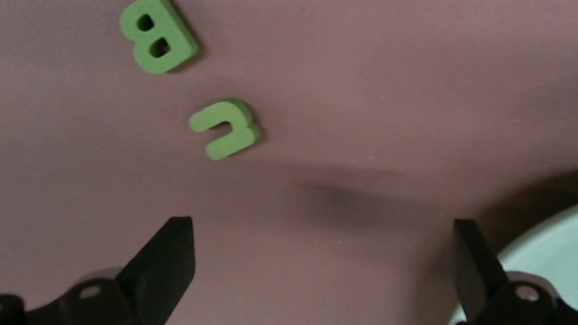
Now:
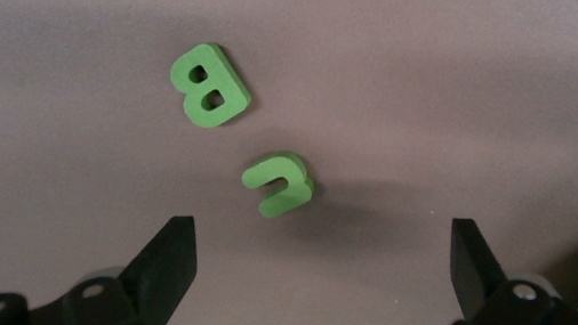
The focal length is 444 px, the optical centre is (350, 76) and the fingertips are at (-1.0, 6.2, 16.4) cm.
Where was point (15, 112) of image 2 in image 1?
out of view
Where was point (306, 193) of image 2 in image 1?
[249, 136]
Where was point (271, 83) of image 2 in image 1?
[216, 33]
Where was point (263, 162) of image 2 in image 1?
[208, 107]
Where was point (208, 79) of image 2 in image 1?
[155, 27]
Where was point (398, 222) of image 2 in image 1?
[341, 166]
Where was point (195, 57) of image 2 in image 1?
[142, 6]
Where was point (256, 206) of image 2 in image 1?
[202, 149]
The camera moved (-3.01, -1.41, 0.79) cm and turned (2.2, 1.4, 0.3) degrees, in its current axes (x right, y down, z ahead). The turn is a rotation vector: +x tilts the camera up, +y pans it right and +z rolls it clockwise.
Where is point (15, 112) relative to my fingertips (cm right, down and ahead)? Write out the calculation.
Same point in image 1: out of view, so can't triangulate
Estimated depth: about 19.1 cm
Right of the camera: about -14.6 cm
Down from the camera: about 1.6 cm
From the fingertips = (right, down, depth) - fingertips = (-14.6, 1.6, 19.1) - (-1.0, 6.2, 16.4) = (-13.6, -4.6, 2.7) cm
Would closing now pinch that exact spot? no
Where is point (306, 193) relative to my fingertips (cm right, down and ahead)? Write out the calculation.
Same point in image 1: (249, 136)
Lens distortion: small
With the camera's turn undone = (249, 136) rotated by (-2.2, -1.4, -0.3) degrees = (237, 154)
Disparity in x = 237 - 306 = -69 px
Pixels from centre = 237 - 350 = -113 px
Depth = (focal length * move right - pixels from centre * move ahead) / disparity = (444 * (-3.01) - (-113) * 0.79) / (-69) = (-1336.44 - (-89.27)) / (-69) = -1247.17 / (-69) = 18.1 cm
Right of the camera = (x - centre x) * depth / focal length = (306 - 350) * 18.1 / 444 = -1.8 cm
Down from the camera = (y - centre y) * depth / focal length = (193 - 76) * 18.1 / 444 = 4.8 cm
From the fingertips = (right, down, depth) - fingertips = (-1.8, 4.8, 18.1) - (-1.0, 6.2, 16.4) = (-0.8, -1.4, 1.7) cm
Would closing now pinch that exact spot? no
